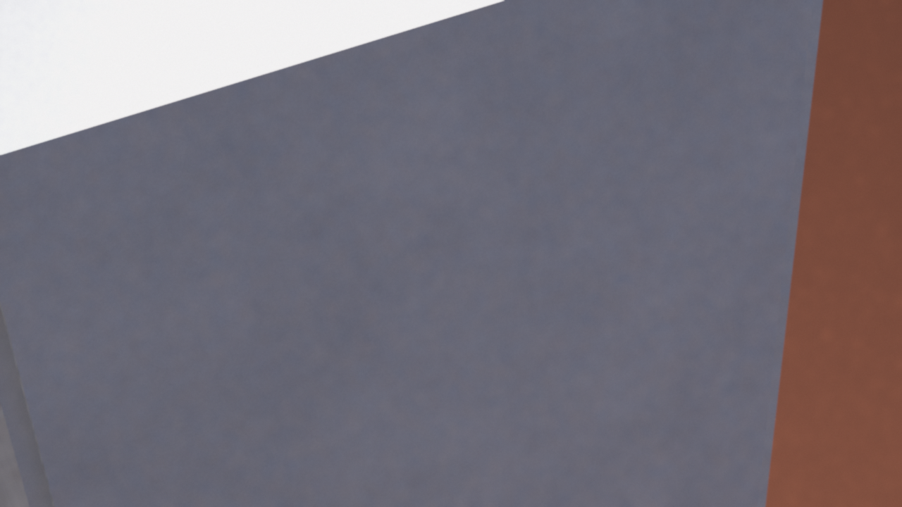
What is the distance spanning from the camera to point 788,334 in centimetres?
249.8

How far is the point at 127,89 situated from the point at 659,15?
15.8cm

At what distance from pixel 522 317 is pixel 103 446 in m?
0.138

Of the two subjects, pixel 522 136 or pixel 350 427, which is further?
pixel 350 427

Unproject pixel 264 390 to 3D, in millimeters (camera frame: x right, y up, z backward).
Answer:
(-56, -41, -552)

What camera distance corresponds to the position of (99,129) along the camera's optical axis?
18.50 inches

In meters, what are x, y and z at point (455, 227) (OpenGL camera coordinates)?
(0.001, 0.008, -0.549)

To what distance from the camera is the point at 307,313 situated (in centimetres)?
54.2

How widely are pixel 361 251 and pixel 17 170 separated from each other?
111mm

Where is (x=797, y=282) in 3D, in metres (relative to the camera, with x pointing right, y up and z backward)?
(0.485, -0.040, -2.577)

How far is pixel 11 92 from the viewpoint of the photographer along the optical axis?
0.481m

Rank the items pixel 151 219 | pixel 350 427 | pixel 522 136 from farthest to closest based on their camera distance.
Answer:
1. pixel 350 427
2. pixel 522 136
3. pixel 151 219

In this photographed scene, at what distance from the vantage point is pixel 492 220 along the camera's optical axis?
55.4 centimetres

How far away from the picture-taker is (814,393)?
94.90 inches

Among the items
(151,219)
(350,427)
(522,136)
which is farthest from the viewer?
(350,427)

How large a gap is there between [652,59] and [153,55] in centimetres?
14.9

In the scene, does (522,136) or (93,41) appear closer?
(93,41)

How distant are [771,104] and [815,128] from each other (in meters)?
2.313

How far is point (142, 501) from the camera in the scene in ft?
1.825

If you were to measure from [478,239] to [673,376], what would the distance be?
118 millimetres

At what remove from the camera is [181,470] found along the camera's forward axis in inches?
21.90

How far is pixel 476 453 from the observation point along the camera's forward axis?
61.5 centimetres
